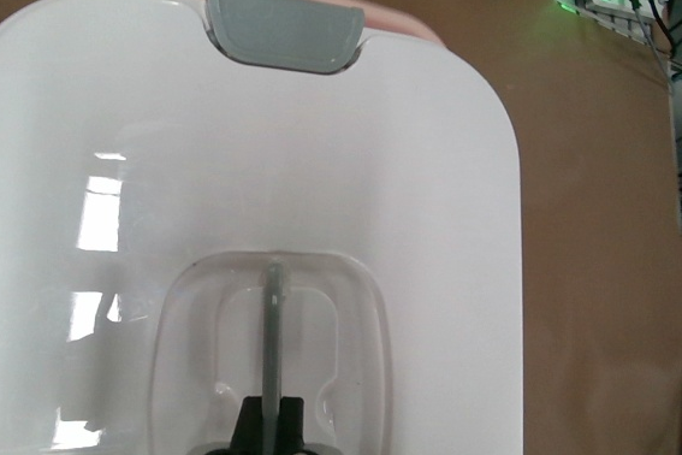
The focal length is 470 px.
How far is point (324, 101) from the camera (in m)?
0.19
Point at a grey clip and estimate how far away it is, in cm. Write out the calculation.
Location: (271, 30)
Edge pixels: (208, 18), (356, 46)
Apparent size = √((356 − 208)² + (46 − 18)²) = 151 px
True size ≈ 5.7 cm
Depth = focal length × true size ÷ apparent size = 470 × 5.7 ÷ 151 = 17.7 cm
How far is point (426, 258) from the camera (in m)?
0.20
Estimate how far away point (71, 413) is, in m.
0.17
